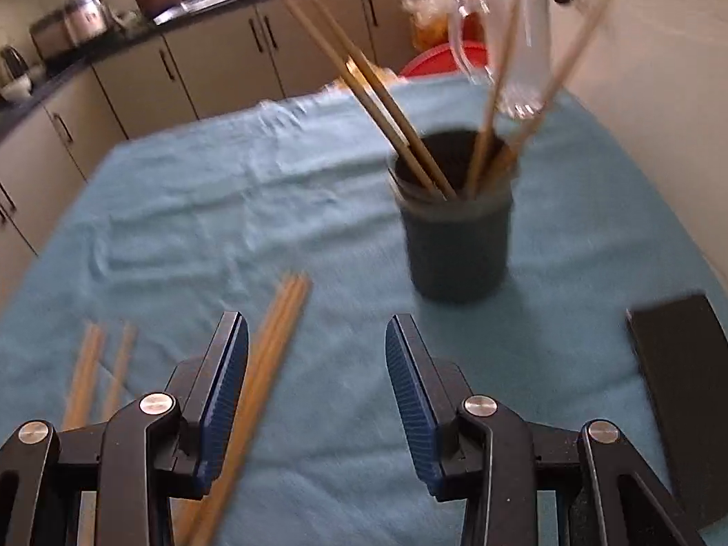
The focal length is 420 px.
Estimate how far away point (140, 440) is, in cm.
6.5
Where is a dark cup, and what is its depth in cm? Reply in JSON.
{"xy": [458, 239], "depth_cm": 24.2}
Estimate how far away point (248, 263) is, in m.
0.37
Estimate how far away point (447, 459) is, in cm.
6.7
